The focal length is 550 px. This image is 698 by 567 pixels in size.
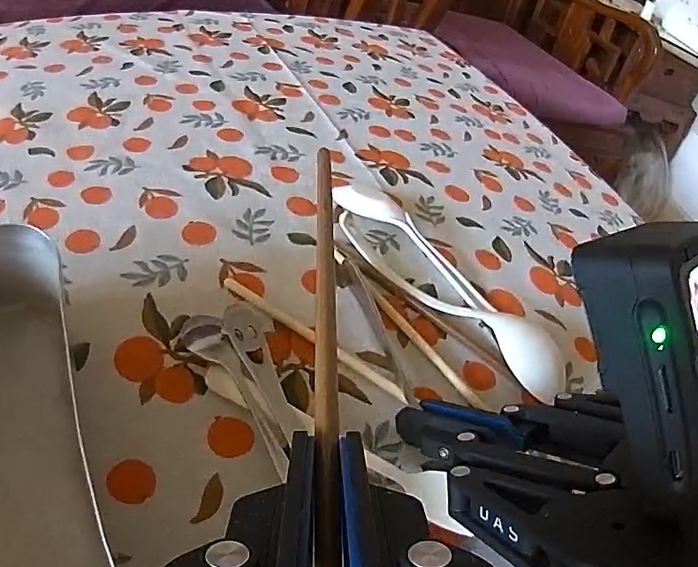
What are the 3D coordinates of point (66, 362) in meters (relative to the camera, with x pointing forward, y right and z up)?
(0.230, -0.133, -0.036)

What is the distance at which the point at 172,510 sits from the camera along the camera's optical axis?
19.9cm

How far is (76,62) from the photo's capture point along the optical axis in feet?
1.472

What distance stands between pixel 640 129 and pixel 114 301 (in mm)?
1750

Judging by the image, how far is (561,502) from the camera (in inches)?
6.04

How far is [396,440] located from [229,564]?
0.611 ft

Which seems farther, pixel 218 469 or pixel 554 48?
pixel 554 48

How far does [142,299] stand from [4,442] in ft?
0.348

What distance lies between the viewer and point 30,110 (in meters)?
0.374

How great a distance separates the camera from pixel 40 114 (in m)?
0.373

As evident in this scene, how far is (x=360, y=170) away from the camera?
0.416 m

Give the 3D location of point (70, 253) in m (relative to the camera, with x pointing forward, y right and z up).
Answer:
(0.280, -0.158, 0.018)

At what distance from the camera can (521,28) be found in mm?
1489

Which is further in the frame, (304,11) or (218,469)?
(304,11)

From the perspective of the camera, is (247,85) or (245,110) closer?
(245,110)

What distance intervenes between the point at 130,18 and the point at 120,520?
0.576m

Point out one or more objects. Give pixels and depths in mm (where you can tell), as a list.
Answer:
- dark brown chopstick [325, 297]
- orange-print cloth [64, 129]: 366 mm

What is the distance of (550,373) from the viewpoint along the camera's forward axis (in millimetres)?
282
